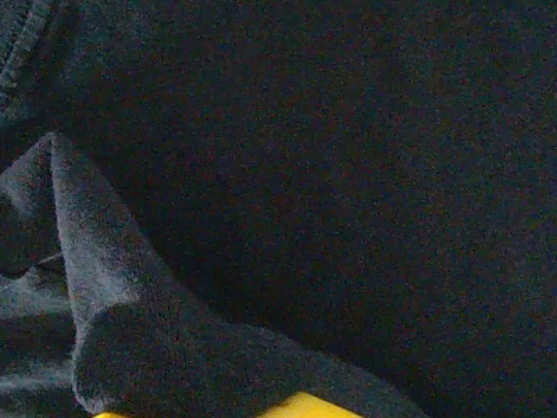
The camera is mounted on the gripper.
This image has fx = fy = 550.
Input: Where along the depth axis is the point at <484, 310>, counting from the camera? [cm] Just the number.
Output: 21.7
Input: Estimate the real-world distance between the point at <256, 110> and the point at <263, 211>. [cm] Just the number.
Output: 3.6
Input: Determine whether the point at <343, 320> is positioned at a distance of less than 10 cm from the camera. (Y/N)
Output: N
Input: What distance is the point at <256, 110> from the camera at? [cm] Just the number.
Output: 19.3
